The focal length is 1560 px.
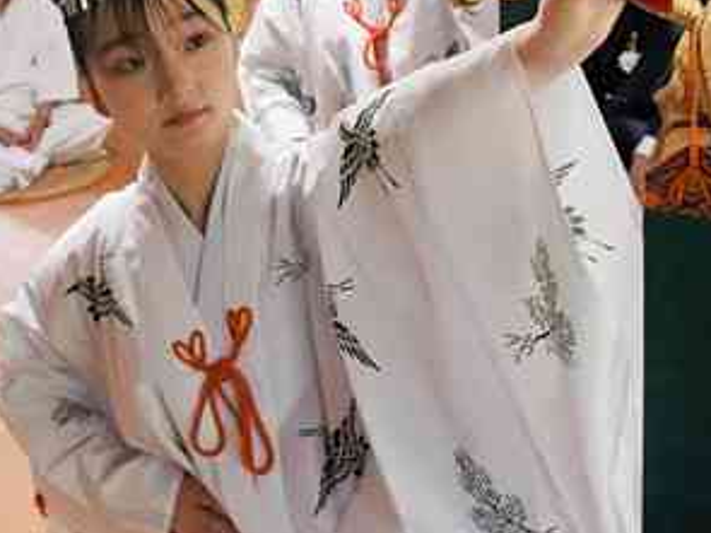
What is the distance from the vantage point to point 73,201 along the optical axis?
22.1 feet

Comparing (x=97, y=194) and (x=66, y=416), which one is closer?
(x=66, y=416)

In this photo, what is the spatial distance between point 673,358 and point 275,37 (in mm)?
2251

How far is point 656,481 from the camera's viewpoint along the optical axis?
4.52ft

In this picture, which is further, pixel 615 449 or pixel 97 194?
pixel 97 194

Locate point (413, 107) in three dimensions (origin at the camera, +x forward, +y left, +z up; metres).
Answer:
(1.80, -0.07, 0.18)

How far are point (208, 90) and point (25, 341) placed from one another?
45 cm

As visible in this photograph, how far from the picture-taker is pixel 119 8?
187cm

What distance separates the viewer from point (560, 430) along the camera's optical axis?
190 cm

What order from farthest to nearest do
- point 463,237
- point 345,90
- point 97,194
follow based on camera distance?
1. point 97,194
2. point 345,90
3. point 463,237

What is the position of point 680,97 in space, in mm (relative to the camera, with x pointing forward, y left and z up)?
(1337, -279, 145)

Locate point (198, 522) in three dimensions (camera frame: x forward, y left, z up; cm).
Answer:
(202, 20, -32)

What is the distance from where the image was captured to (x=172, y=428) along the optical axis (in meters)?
2.00

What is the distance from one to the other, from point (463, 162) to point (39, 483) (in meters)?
0.77

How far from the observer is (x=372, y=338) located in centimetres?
190

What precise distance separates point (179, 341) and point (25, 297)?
274mm

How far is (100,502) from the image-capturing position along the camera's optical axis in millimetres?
2055

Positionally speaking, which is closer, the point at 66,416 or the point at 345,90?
the point at 66,416

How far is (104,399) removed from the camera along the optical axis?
6.93 feet

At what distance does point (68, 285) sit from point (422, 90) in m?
0.56

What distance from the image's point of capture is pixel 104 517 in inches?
81.5

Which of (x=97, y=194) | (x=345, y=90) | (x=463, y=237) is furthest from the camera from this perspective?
(x=97, y=194)

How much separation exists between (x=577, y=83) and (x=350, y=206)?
0.31m
